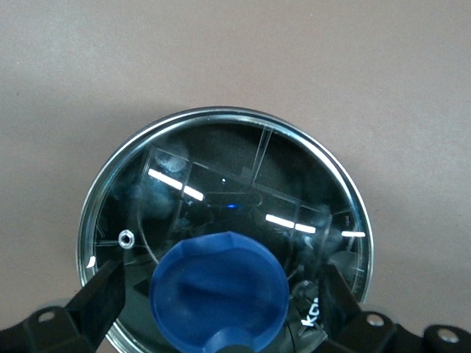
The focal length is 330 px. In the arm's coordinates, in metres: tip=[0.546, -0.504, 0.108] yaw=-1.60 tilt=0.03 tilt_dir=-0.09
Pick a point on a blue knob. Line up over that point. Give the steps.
Blue knob: pixel (220, 294)
Spot straight below the gripper: (222, 283)
Gap right in the picture ≈ 0.001 m
Gap up in the picture ≈ 0.003 m
Picture right, in the arm's axes = (cos(yaw), sin(yaw)) = (cos(-1.60), sin(-1.60)) = (-0.029, -1.000)
Picture up, in the arm's axes = (-sin(yaw), cos(yaw)) = (1.000, -0.029)
Move = gap right × picture right + gap up × picture up = 0.001 × (-0.029, -1.000) + 0.003 × (1.000, -0.029) = (0.003, -0.001) m
New position = tip + move = (0.546, -0.504) + (0.003, -0.001) = (0.549, -0.505) m
Length of the move = √(0.003² + (-0.001)²) = 0.003 m
Lined up before moving (within 0.02 m)? 0.003 < 0.02, so yes
